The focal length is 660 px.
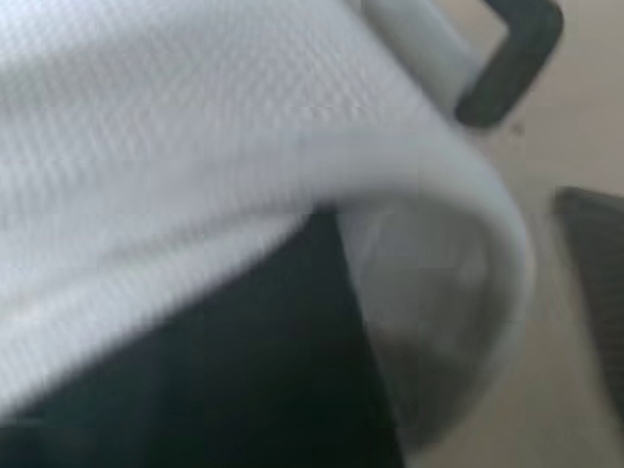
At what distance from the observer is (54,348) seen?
63 millimetres

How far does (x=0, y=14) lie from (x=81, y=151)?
0.075 ft

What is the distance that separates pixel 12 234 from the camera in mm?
66

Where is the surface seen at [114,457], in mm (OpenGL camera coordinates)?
(-20, -23, -70)

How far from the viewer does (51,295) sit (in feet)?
0.21

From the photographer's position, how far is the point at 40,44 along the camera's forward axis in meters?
0.07

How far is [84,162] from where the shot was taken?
0.07 meters

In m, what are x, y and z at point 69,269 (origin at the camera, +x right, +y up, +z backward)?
(-0.024, -0.004, -0.065)

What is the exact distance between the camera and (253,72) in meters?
0.07

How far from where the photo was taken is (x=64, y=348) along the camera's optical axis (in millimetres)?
64

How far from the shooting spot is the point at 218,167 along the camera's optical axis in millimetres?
67

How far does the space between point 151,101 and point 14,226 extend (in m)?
0.02

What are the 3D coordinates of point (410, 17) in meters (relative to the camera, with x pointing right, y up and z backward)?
(0.014, 0.032, -0.095)

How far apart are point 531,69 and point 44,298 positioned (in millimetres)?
68

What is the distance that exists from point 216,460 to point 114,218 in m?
0.03

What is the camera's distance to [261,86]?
70 mm

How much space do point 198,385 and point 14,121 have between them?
0.04m

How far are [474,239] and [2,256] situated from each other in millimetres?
51
